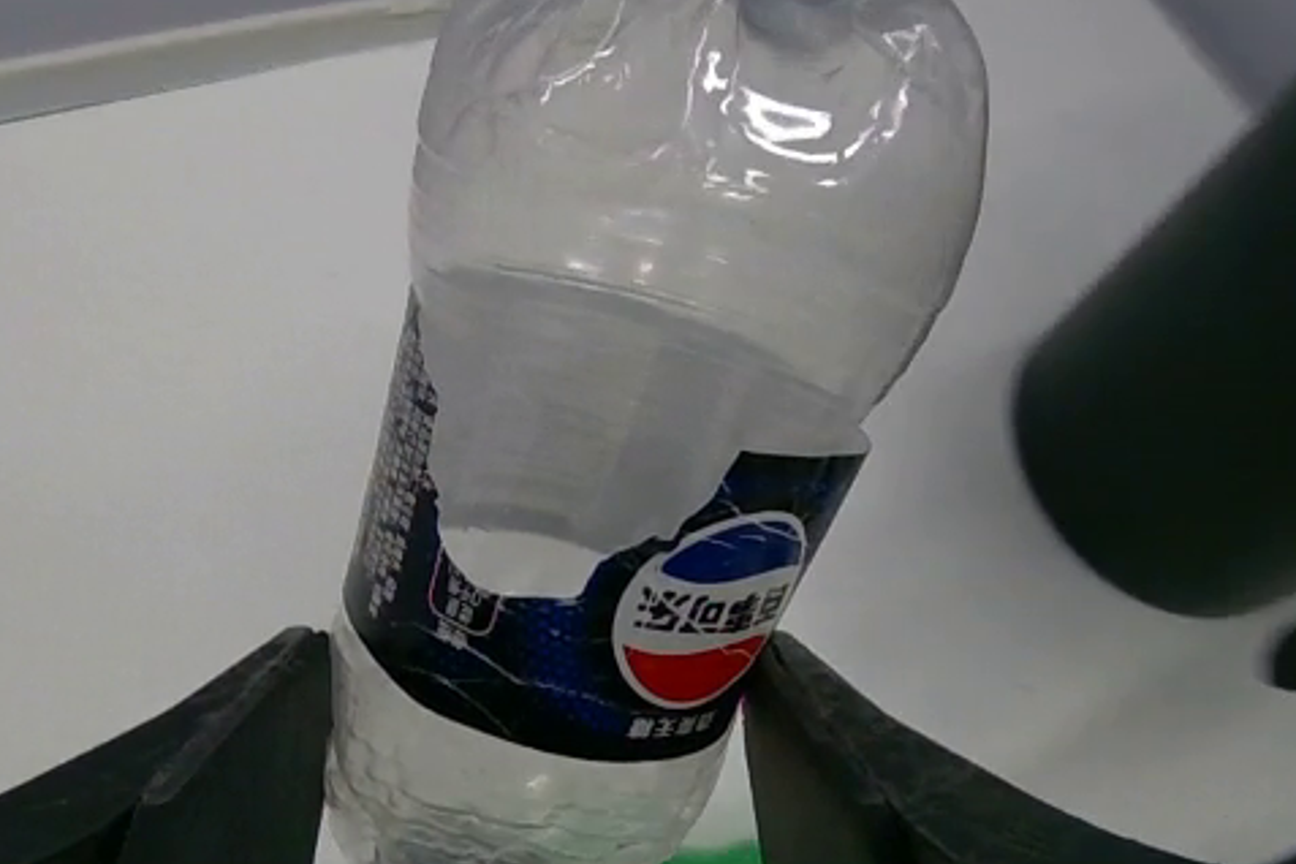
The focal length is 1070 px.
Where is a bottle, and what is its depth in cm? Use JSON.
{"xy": [699, 167], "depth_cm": 10.8}
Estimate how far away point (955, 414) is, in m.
0.530
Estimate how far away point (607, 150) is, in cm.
11.0
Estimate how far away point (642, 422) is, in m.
0.110
